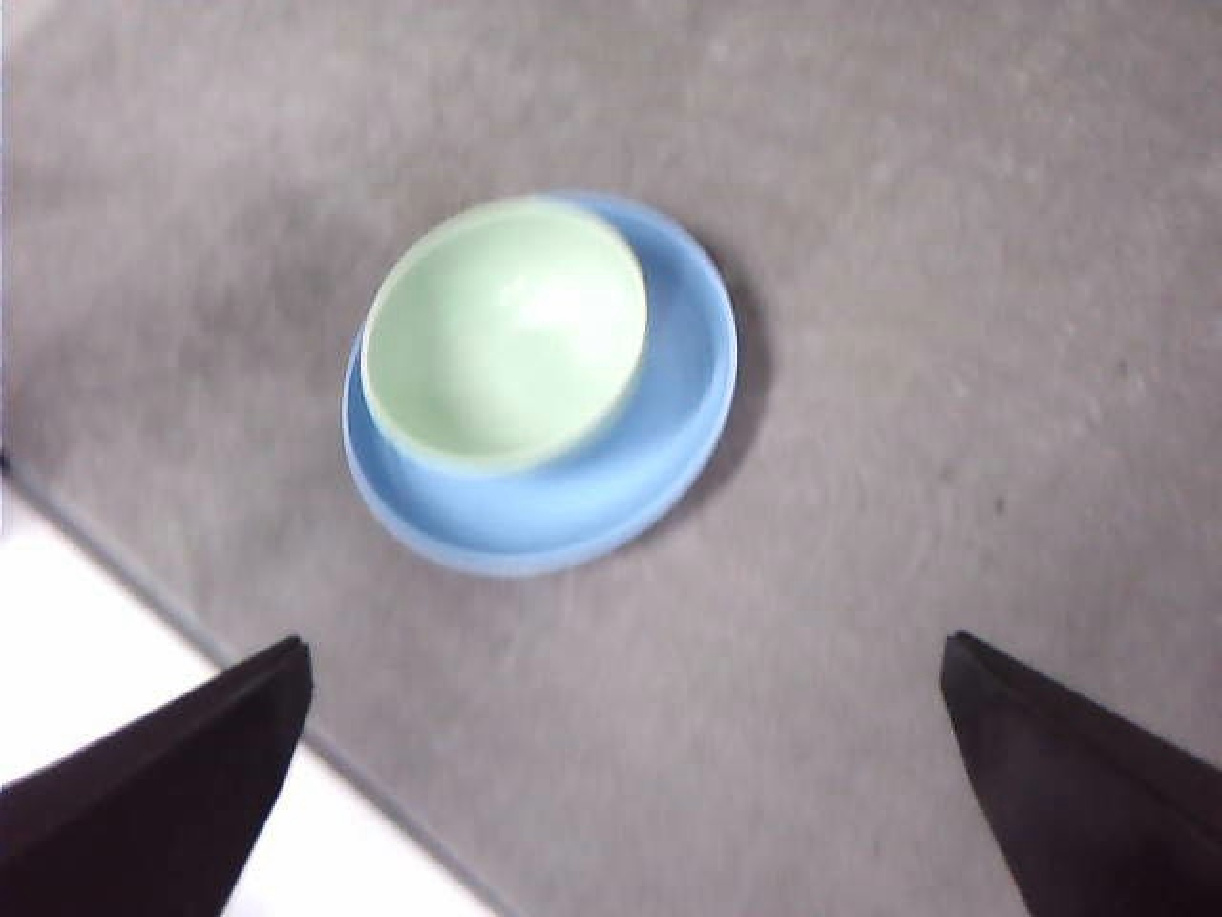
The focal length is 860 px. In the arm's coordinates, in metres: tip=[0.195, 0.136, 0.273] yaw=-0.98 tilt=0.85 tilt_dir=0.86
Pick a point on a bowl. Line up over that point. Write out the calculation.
Bowl: pixel (506, 335)
Where the gripper would land: (808, 788)
Gap right in the image ≈ -0.128 m
Gap up in the image ≈ 0.213 m
Image right, in the arm's axes = (cos(yaw), sin(yaw)) = (cos(-0.98), sin(-0.98)) = (0.557, -0.830)
Image up, in the arm's axes = (-sin(yaw), cos(yaw)) = (0.830, 0.557)
Move = gap right · image right + gap up · image up = -0.128 · (0.557, -0.830) + 0.213 · (0.830, 0.557) = (0.105, 0.225) m
New position = tip + move = (0.195, 0.136) + (0.105, 0.225) = (0.300, 0.361) m
Distance to move = √(0.105² + 0.225²) = 0.248 m
Lined up to begin with (within 0.02 m)? 0.248 ≥ 0.02, so no
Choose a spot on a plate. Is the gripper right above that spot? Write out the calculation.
Plate: pixel (669, 440)
Where the gripper would land: (808, 788)
Gap right in the image ≈ -0.049 m
Gap up in the image ≈ 0.151 m
Image right, in the arm's axes = (cos(yaw), sin(yaw)) = (cos(-0.98), sin(-0.98)) = (0.557, -0.830)
Image up, in the arm's axes = (-sin(yaw), cos(yaw)) = (0.830, 0.557)
Move = gap right · image right + gap up · image up = -0.049 · (0.557, -0.830) + 0.151 · (0.830, 0.557) = (0.098, 0.125) m
New position = tip + move = (0.195, 0.136) + (0.098, 0.125) = (0.293, 0.261) m
Distance to move = √(0.098² + 0.125²) = 0.159 m
Lined up (within 0.02 m)? 0.159 ≥ 0.02, so no
